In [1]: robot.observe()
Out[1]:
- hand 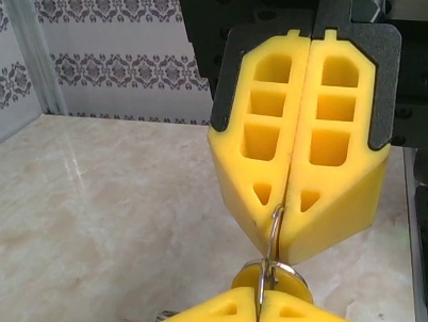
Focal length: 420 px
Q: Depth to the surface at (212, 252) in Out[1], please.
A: The surface at (212, 252) in Out[1] has a depth from the camera of 49.6cm.
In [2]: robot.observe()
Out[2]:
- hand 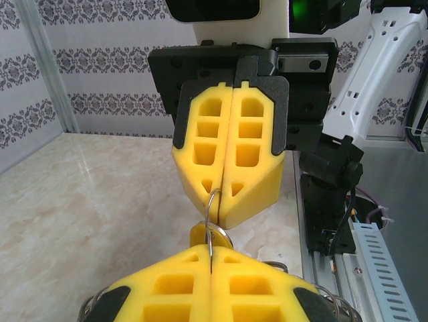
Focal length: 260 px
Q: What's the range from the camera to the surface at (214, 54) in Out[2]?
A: The surface at (214, 54) in Out[2] appears at a camera distance of 13.7cm.
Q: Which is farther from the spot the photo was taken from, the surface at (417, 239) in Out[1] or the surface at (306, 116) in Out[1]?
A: Comparing how far the surface at (417, 239) in Out[1] and the surface at (306, 116) in Out[1] are from the camera, the farther is the surface at (417, 239) in Out[1].
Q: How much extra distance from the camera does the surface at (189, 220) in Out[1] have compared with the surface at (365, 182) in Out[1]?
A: The surface at (189, 220) in Out[1] is more remote from the camera than the surface at (365, 182) in Out[1] by 44.3cm.
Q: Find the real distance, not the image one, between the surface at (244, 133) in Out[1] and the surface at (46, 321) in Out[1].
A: The vector from the surface at (244, 133) in Out[1] to the surface at (46, 321) in Out[1] has a length of 40.5cm.
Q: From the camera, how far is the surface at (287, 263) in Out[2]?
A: Looking through the camera, the surface at (287, 263) in Out[2] is about 39.0cm away.
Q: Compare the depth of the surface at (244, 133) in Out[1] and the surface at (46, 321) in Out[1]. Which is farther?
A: Given the surface at (244, 133) in Out[1] and the surface at (46, 321) in Out[1], the farther one from the lens is the surface at (46, 321) in Out[1].
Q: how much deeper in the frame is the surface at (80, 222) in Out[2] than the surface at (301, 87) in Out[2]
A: The depth gap between the surface at (301, 87) in Out[2] and the farther surface at (80, 222) in Out[2] is 33.9cm.
